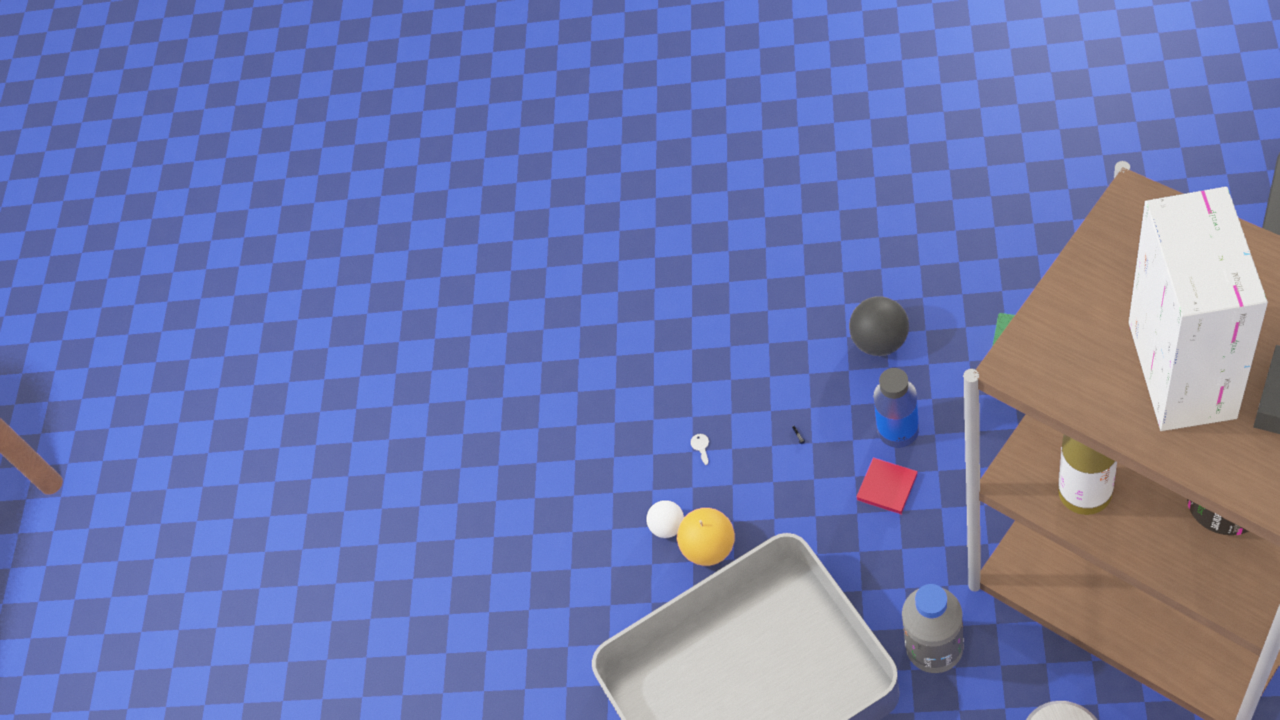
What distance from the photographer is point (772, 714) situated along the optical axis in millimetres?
1685

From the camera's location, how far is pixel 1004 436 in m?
1.801

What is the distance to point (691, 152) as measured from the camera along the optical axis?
207.7 cm

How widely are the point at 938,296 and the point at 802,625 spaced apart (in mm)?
428

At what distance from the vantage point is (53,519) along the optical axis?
1.963 metres

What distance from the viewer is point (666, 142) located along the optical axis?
2.092 metres

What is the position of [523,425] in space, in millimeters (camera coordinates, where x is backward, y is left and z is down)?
(-1916, 134, 75)

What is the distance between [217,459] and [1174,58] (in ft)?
4.085

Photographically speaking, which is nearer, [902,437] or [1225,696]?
[1225,696]

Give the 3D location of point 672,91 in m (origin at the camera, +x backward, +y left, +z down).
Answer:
(-2.133, -0.042, -0.344)

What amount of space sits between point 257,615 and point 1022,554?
0.833 meters

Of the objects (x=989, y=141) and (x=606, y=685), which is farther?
(x=989, y=141)

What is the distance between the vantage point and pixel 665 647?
5.716ft

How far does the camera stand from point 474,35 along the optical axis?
224.5cm

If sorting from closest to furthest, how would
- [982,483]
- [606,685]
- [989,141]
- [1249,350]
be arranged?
[1249,350] → [982,483] → [606,685] → [989,141]

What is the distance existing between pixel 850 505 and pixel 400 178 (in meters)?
0.746

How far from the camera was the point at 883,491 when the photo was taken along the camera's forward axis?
178.4 cm
